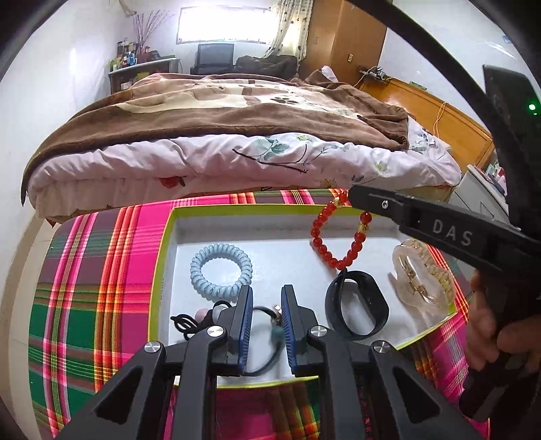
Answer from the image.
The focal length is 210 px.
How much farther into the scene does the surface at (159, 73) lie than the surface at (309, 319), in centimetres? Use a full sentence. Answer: Compared with the surface at (309, 319), the surface at (159, 73) is farther from the lens by 99 cm.
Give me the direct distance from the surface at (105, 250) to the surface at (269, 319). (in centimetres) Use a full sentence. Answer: From the surface at (105, 250) to the surface at (269, 319) it is 18 cm.
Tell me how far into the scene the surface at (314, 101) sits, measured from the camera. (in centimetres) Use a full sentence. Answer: The range from the camera to the surface at (314, 101) is 102 cm.
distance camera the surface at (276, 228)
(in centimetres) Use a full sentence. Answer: The surface at (276, 228) lies at roughly 21 cm from the camera.
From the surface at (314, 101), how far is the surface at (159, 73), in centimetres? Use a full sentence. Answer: The straight-line distance between the surface at (314, 101) and the surface at (159, 73) is 123 cm.
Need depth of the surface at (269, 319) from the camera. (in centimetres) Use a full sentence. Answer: The surface at (269, 319) has a depth from the camera of 16 cm.
